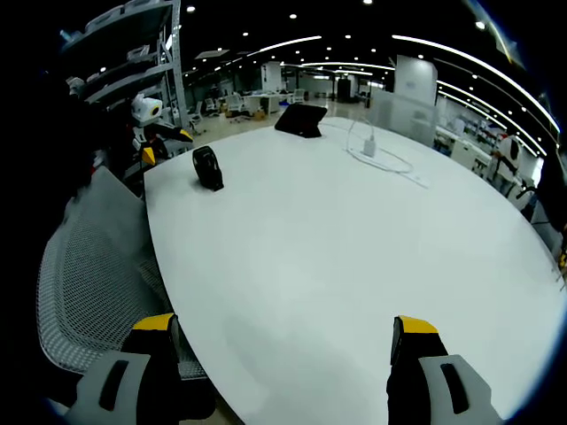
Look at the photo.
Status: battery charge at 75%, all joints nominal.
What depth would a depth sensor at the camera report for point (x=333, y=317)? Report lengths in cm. 18.2 cm
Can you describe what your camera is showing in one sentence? A wide-angle view over a white table with a small black object near its left edge, a dark tablet-like item and a white cable towards the back, and a large open office with ceiling lights beyond.
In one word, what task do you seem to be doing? Unclear
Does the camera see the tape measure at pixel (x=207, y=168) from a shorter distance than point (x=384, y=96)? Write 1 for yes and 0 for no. 1
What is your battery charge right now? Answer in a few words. 75%
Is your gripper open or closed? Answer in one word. Open
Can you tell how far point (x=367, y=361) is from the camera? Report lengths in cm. 14.1 cm
